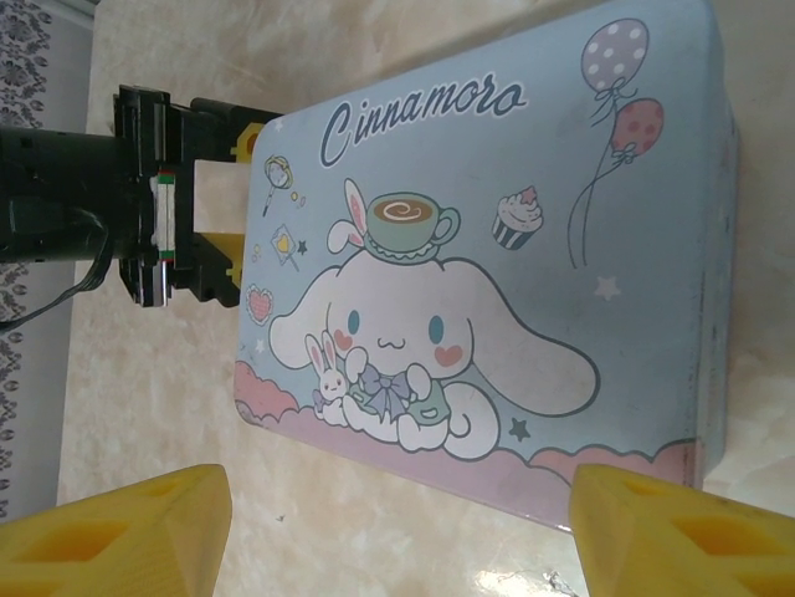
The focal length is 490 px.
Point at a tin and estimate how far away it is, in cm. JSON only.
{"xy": [498, 249], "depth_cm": 13.2}
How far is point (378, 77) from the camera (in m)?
0.275
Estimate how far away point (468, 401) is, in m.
0.135
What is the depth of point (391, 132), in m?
0.161
